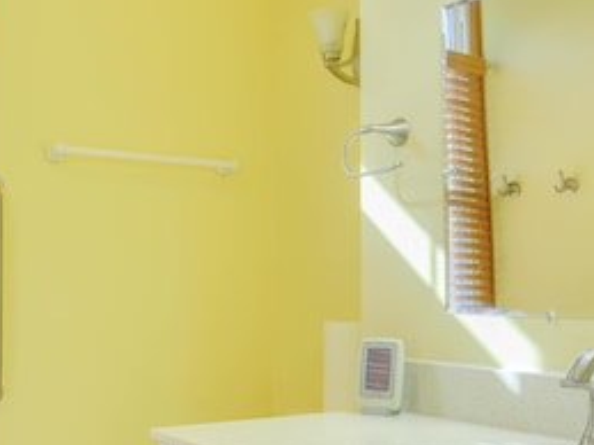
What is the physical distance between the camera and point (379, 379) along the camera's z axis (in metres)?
1.74

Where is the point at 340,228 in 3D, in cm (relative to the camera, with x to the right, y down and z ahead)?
(12, 2, 237)

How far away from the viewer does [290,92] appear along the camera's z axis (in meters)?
2.63

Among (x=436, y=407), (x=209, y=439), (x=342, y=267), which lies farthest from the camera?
(x=342, y=267)

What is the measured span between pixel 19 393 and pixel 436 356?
1152 millimetres

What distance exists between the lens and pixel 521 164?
1.67 metres

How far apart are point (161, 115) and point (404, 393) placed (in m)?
1.19

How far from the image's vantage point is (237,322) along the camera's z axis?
257 cm

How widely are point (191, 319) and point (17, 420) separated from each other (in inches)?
23.9

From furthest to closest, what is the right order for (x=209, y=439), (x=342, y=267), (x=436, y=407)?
(x=342, y=267), (x=436, y=407), (x=209, y=439)

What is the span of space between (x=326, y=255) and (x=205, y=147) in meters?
0.52

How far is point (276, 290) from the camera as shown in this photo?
2.63 m

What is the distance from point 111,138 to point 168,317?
0.56 meters

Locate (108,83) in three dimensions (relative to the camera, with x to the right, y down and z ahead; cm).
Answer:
(-56, -41, 239)

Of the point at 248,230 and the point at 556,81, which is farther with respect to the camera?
the point at 248,230

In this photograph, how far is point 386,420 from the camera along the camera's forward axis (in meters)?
1.67

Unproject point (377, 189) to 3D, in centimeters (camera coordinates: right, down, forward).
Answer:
(19, -8, 199)

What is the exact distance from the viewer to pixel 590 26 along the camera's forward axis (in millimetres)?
1576

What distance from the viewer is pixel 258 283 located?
2.63 metres

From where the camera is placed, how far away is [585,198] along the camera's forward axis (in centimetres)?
155

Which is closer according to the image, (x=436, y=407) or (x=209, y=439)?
(x=209, y=439)

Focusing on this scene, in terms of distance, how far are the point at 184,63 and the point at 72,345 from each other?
940 mm

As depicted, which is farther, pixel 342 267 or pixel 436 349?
pixel 342 267
